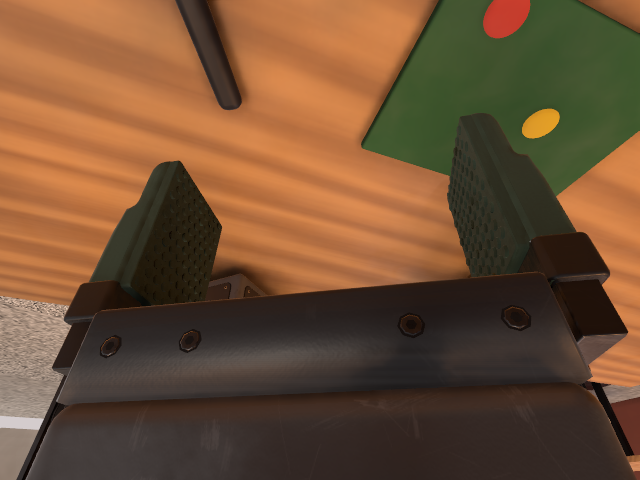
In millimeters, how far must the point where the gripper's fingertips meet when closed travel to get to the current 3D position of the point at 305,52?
148

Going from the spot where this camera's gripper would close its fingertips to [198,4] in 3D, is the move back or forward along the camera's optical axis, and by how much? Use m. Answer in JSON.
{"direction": "forward", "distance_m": 0.070}

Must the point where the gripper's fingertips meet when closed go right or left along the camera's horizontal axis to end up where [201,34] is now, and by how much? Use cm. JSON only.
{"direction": "left", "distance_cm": 7.4}

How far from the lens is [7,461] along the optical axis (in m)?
5.298

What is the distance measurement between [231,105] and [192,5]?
0.209 ft

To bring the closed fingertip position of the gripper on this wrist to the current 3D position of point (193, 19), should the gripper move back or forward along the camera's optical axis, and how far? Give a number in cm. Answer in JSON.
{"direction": "forward", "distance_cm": 7.6}

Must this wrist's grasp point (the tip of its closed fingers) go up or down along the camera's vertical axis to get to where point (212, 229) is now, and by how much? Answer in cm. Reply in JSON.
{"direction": "down", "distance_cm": 1.8}

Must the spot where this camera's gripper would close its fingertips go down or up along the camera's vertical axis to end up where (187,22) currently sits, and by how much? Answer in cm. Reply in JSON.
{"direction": "up", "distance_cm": 10.9}

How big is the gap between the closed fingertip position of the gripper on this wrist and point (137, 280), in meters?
0.071

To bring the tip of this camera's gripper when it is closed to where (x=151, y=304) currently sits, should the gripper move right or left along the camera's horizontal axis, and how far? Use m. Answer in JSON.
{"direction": "left", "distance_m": 0.049}

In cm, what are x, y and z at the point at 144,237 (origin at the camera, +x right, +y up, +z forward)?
(-5.1, 0.1, 10.0)

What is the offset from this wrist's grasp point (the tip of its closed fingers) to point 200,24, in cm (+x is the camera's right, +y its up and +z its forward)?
(-7.3, 10.8, 7.8)

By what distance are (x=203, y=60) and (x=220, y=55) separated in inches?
0.47

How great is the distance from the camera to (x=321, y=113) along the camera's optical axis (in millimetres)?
269

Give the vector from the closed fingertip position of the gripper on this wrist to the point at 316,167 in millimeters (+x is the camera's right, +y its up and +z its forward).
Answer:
(-4, 43, 182)

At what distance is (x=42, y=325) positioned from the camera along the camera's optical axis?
237.2 centimetres

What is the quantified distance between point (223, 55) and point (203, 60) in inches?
0.53

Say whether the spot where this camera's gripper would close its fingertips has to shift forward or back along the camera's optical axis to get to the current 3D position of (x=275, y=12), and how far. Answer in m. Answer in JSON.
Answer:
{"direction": "forward", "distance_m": 0.085}

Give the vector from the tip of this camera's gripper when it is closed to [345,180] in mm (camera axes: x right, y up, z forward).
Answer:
(24, 34, 194)

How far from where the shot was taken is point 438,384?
5.5 cm
